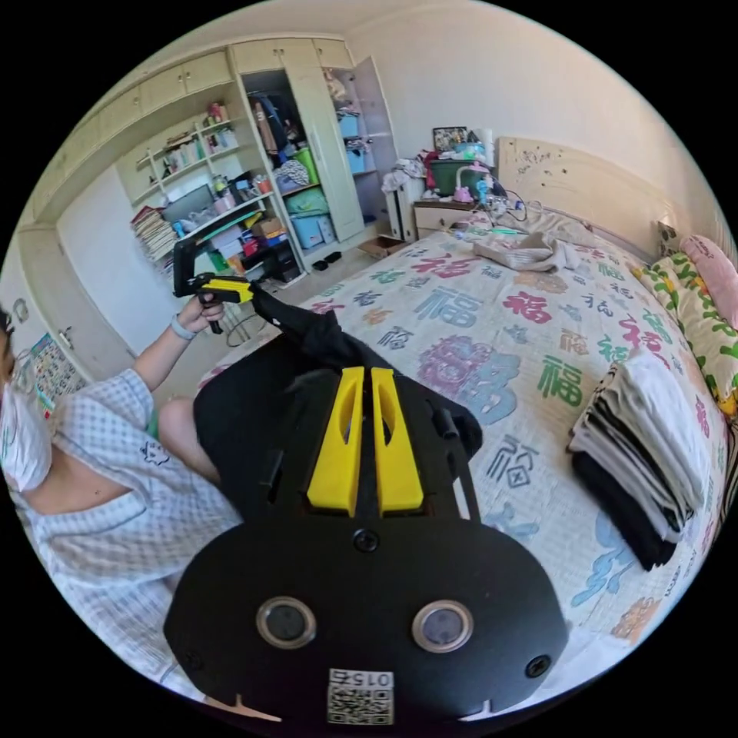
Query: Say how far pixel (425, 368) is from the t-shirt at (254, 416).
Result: 34.1 cm or so.
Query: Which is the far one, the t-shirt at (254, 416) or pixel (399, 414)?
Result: That's the t-shirt at (254, 416).
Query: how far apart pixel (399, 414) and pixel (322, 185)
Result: I get 235.1 cm.
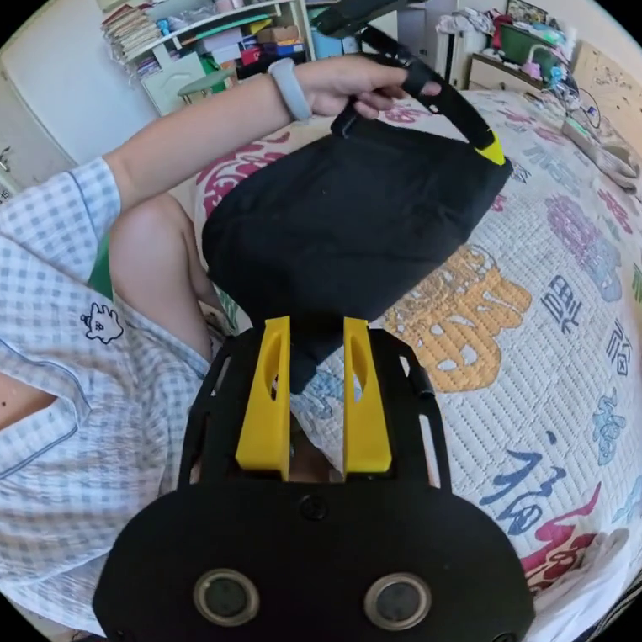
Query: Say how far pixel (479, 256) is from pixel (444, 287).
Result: 6.5 cm or so.
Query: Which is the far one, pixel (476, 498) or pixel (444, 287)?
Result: That's pixel (444, 287).
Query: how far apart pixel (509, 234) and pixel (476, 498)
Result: I get 29.0 cm.
